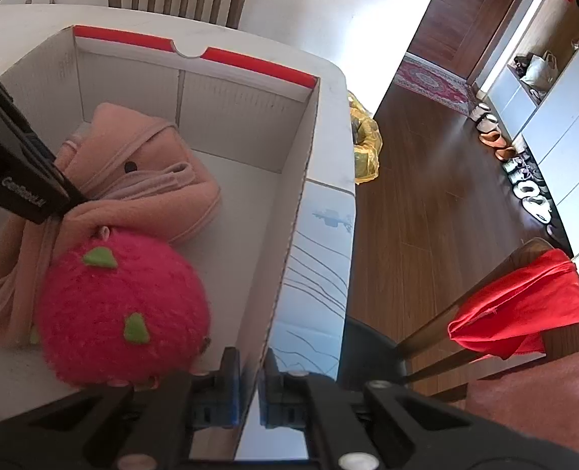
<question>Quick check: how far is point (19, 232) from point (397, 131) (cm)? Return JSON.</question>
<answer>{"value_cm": 195.3}</answer>
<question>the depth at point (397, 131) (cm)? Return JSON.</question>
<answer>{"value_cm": 190.3}</answer>
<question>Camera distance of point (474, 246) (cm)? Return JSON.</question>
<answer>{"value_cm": 155.9}</answer>
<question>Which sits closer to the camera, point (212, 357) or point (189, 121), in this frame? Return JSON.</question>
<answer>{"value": "point (212, 357)"}</answer>
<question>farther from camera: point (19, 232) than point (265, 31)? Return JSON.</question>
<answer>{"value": false}</answer>
